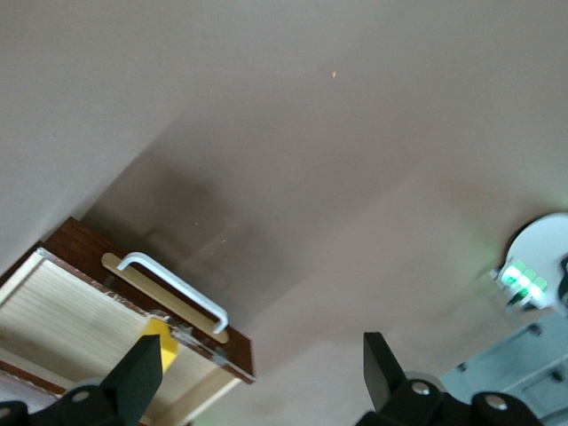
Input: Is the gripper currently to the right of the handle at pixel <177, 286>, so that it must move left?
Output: Yep.
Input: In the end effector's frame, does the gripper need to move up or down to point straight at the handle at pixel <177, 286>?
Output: down
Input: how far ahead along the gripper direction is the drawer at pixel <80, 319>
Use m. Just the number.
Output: 0.308
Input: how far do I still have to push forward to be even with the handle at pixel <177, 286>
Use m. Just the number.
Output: 0.275
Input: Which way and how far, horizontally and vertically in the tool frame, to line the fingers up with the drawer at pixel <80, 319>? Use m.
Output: left: 0.277, down: 0.125
